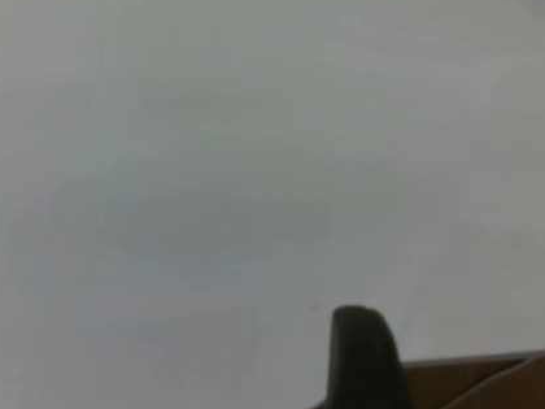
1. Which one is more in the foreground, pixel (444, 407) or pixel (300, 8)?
Pixel (300, 8)
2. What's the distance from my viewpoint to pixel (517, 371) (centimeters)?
136.2 centimeters
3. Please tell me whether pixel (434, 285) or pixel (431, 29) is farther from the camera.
Pixel (431, 29)
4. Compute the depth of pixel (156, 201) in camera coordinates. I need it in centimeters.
49.1 centimeters
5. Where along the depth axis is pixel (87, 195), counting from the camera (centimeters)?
49.0 centimeters
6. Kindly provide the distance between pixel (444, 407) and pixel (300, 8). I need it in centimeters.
93.7 centimeters
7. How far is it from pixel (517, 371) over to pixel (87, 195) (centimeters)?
105.3 centimeters
